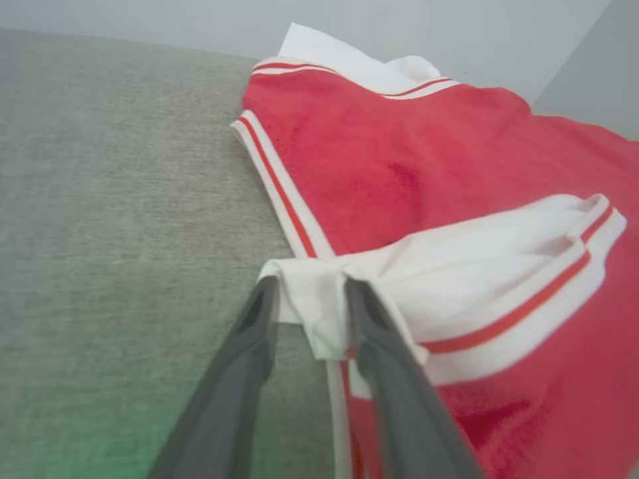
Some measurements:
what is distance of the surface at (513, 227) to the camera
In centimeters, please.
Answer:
I'd estimate 12.1 centimeters.
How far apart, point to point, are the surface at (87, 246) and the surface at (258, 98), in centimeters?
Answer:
It comes to 10.9 centimeters.
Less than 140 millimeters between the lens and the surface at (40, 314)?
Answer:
yes
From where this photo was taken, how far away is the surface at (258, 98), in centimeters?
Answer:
It's about 16.9 centimeters away.
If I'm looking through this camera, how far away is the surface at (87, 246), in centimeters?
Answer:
10.6 centimeters or so.
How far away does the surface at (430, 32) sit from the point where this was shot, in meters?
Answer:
Its depth is about 0.436 meters.
